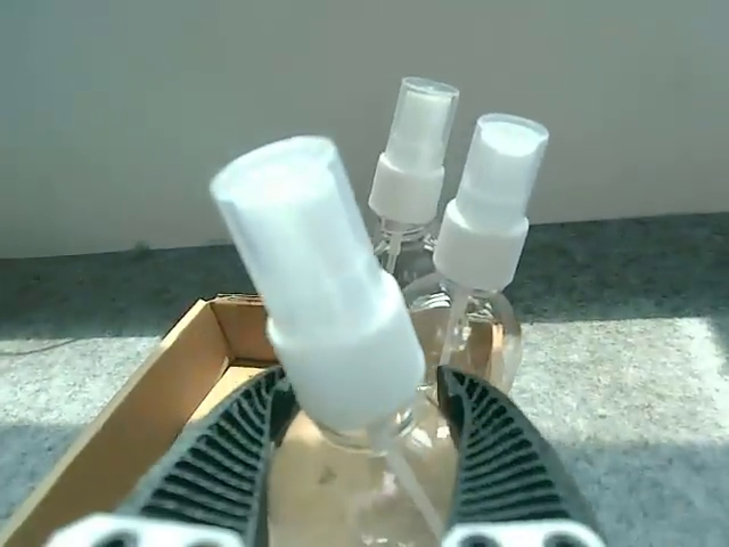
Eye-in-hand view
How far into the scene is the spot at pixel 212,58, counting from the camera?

31.8 cm

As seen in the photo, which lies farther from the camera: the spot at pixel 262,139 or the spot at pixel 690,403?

the spot at pixel 262,139

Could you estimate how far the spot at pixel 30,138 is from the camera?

36.5 cm

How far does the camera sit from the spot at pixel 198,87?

33.0 cm

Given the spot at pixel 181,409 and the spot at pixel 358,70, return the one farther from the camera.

the spot at pixel 358,70

